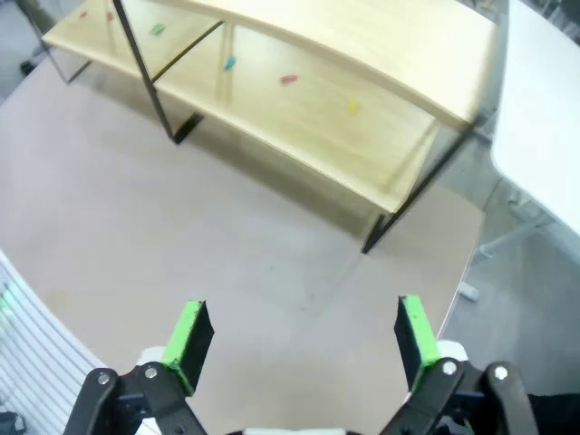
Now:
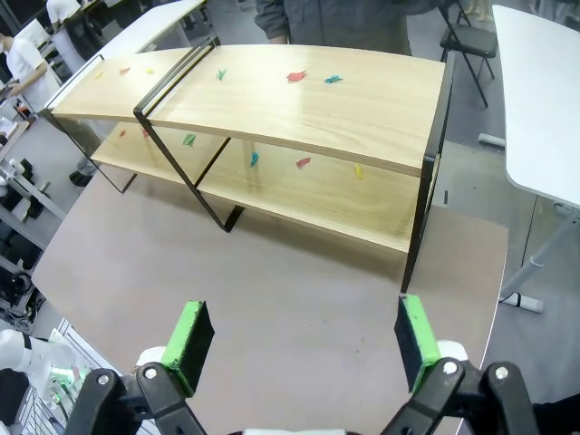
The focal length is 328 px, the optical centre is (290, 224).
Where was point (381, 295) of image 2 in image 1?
[339, 251]
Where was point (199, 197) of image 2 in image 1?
[154, 96]
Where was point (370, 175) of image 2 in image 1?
[363, 114]
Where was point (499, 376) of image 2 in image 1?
on the gripper
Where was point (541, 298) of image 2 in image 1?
[478, 287]
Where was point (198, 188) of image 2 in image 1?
[156, 84]
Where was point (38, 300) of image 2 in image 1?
out of view
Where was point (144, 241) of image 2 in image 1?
[80, 140]
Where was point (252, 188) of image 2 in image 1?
[220, 95]
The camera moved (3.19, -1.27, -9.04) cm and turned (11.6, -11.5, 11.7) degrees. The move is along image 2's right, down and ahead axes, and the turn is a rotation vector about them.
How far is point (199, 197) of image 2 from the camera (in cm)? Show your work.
In image 1: (154, 96)
Lens distortion: too large to triangulate
Depth: about 61.1 cm
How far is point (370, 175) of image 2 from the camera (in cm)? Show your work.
In image 1: (363, 114)
Lens distortion: too large to triangulate
Depth: about 50.9 cm
